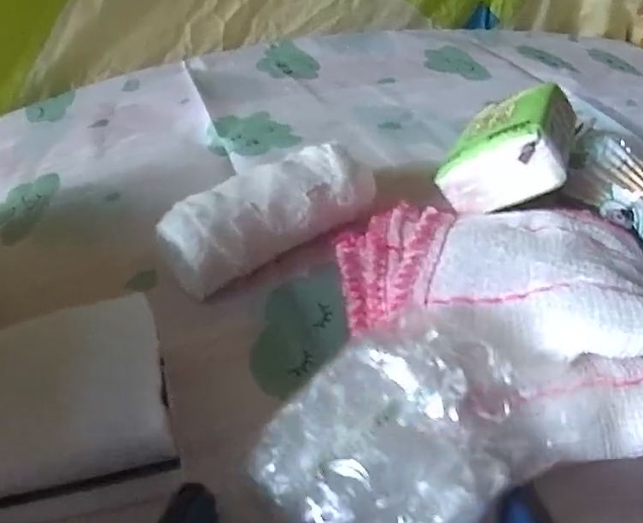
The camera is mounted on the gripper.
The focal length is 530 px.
Input: Between the spot at x=582, y=381 and the spot at x=117, y=273, what's closest to the camera? Answer in JSON.
Output: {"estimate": "spot at x=582, y=381"}
Input: Guess how far the spot at x=217, y=506 is from the lens. Use cm. Answer in JSON.
Output: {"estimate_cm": 12.1}
Input: Is the spot at x=453, y=330 set back farther from the camera than the spot at x=8, y=426? Answer in JSON.
Output: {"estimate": true}
Input: i need the depth for the spot at x=61, y=41
Use cm. Answer in JSON.
Output: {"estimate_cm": 33.5}
Input: Calculate the distance from the spot at x=582, y=381 to the spot at x=222, y=102. Use cm. Answer in JSON.
Output: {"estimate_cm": 26.5}
Input: Need depth of the spot at x=222, y=102 from the camera. Use cm. Answer in JSON.
Output: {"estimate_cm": 31.1}
